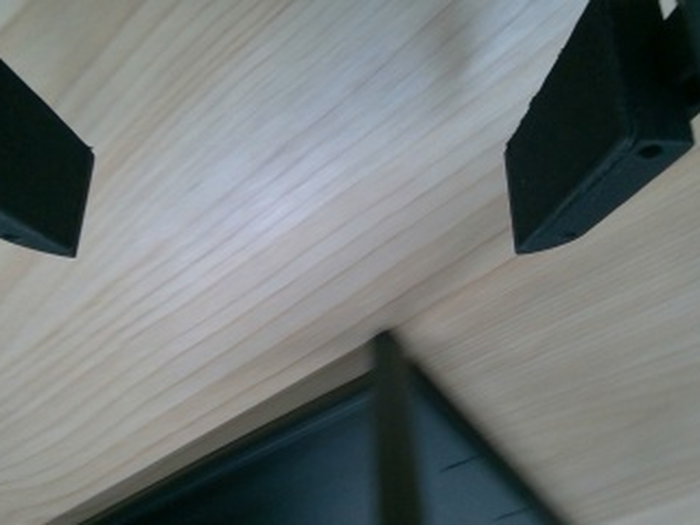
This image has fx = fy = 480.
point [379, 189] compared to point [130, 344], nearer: point [379, 189]
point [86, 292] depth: 10.0 centimeters
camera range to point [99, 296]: 10.0 centimeters
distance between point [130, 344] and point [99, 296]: 1.4 centimeters
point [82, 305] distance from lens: 10.2 centimeters
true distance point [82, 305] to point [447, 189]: 8.0 centimeters
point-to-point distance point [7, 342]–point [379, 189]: 9.2 centimeters
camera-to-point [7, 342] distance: 10.8 centimeters
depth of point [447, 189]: 8.6 centimeters
